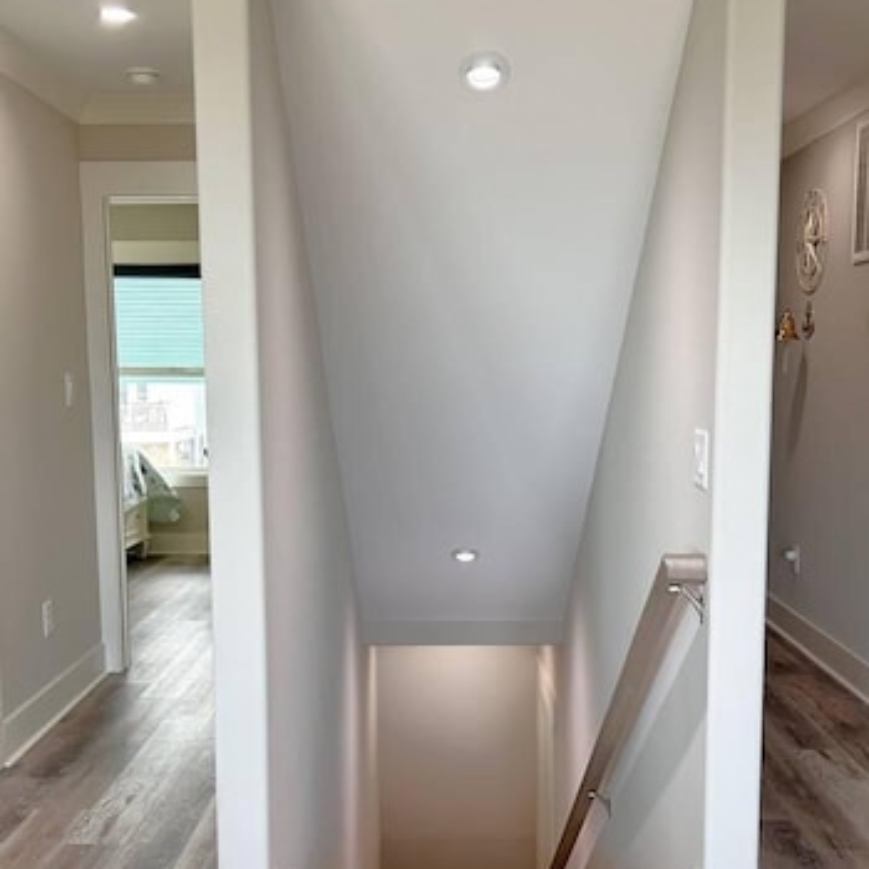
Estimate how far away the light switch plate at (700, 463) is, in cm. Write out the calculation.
Endpoints: (701, 428), (701, 490)
Physical size ≈ 13.4 cm
Size in the image = 490 − 428 = 62 px
Focal length ≈ 1090 px
Depth = focal length × physical size / size in the image = 1090 × 13.4 / 62 = 235.6 cm
